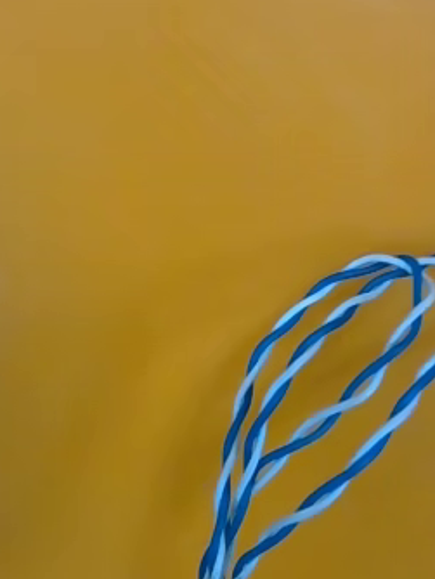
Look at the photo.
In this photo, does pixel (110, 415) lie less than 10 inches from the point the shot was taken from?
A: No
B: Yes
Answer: B: Yes
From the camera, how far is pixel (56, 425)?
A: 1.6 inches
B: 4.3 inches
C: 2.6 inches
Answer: B: 4.3 inches
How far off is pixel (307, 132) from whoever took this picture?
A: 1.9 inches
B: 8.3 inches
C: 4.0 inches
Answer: C: 4.0 inches
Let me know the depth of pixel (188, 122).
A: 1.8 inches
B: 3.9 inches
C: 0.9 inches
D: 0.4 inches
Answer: B: 3.9 inches
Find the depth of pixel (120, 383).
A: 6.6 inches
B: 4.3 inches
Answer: B: 4.3 inches
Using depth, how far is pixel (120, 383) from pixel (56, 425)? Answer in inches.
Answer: 0.5 inches
